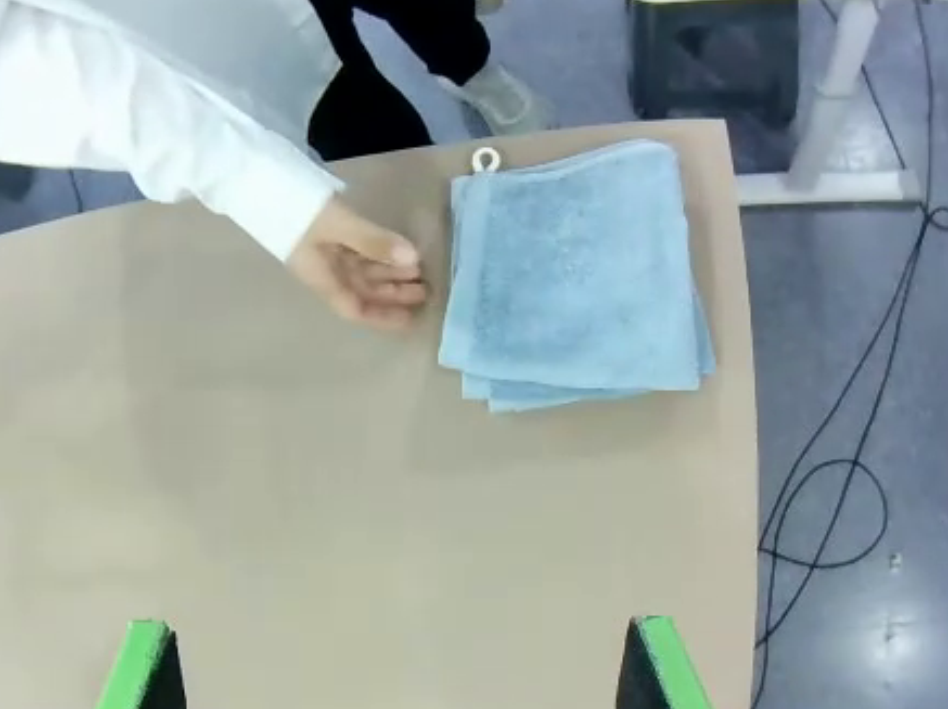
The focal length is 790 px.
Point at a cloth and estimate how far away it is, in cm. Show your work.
Pixel: (573, 304)
Opposite edges: (448, 303), (687, 260)
Apparent span = √((687 − 448)² + (303 − 260)²) = 243 px
True span ≈ 18.1 cm
Distance from the camera = focal length × true span ÷ apparent span = 790 × 18.1 ÷ 243 = 58.8 cm
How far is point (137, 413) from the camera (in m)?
0.722
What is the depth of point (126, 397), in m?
0.728
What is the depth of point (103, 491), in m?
0.734
